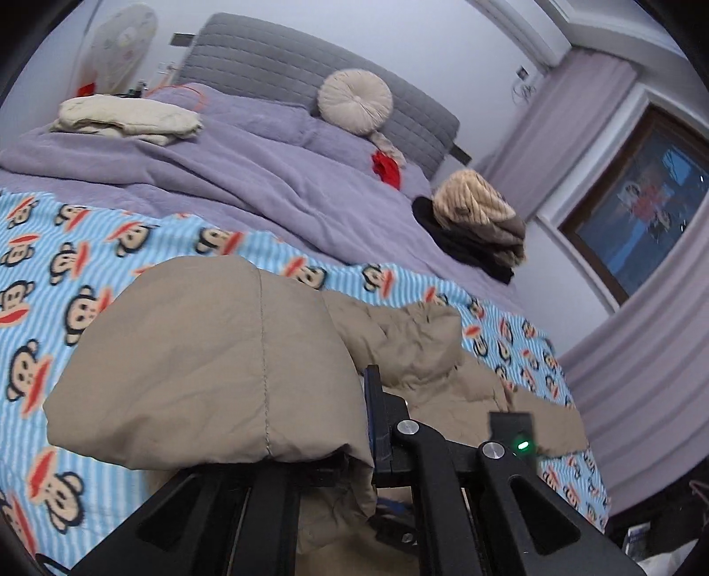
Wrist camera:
Question: Guess how far the round cushion at (355,102) is from the lens.
A: 191.5 cm B: 106.9 cm
Answer: B

Question: Looking at this photo, what's the depth of the purple duvet at (266,177)?
A: 234.4 cm B: 113.7 cm C: 55.2 cm
Answer: C

Question: Which would the camera see as farther away: the collar at (417,346) or the spot at pixel (328,196)?
A: the spot at pixel (328,196) B: the collar at (417,346)
Answer: A

Question: Quick one: depth of the spot at pixel (367,122)?
A: 58.5 cm B: 113.3 cm
Answer: B

Question: In the actual world, the spot at pixel (328,196) is how far from the collar at (417,346)?
A: 44.5 cm B: 28.6 cm C: 69.2 cm
Answer: A

Question: The spot at pixel (147,231) — depth?
A: 29.0 cm B: 13.5 cm
Answer: A

